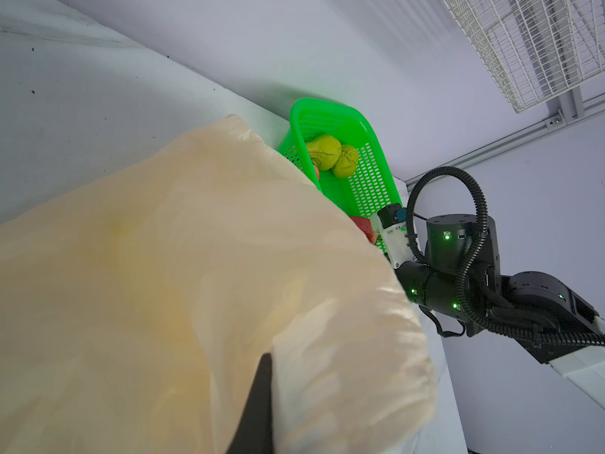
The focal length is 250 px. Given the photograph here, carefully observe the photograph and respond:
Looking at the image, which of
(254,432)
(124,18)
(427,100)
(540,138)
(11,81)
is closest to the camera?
(254,432)

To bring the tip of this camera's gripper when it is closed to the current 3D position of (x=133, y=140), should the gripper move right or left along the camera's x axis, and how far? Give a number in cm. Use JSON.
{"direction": "left", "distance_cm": 20.8}

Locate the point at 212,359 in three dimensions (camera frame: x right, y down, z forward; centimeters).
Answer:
(-4.6, 6.2, 12.5)

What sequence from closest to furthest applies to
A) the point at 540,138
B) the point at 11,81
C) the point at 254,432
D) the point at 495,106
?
1. the point at 254,432
2. the point at 11,81
3. the point at 495,106
4. the point at 540,138

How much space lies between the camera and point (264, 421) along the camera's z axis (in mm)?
63

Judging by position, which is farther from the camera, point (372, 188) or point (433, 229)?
point (372, 188)

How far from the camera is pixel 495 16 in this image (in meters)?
0.41

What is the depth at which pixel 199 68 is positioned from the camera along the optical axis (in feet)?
1.37

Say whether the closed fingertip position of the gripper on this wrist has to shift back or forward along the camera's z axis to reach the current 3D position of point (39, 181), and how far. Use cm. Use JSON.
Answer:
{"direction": "forward", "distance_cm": 13.8}

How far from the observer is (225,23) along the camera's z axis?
36.5 centimetres

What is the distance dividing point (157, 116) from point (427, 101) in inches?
21.27

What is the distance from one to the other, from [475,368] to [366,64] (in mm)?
770

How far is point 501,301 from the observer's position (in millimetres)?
302

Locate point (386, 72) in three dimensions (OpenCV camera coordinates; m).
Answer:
(0.153, -0.271, 0.493)

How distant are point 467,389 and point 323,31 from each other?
884mm

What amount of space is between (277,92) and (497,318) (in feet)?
1.53

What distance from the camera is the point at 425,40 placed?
0.45 m

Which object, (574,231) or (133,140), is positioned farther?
(574,231)

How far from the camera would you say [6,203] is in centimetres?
21.2

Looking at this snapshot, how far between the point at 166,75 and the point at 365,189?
43.5 cm

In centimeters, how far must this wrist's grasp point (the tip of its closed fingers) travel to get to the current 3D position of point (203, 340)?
6.0

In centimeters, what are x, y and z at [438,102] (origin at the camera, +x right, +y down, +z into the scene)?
(29.3, -25.4, 59.0)

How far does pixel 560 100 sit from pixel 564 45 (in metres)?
0.17

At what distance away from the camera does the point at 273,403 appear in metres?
0.07

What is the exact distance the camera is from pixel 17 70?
9.49 inches

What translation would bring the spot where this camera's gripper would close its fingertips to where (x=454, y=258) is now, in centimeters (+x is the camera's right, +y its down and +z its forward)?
(19.0, -1.4, 23.4)

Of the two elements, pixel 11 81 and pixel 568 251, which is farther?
pixel 568 251
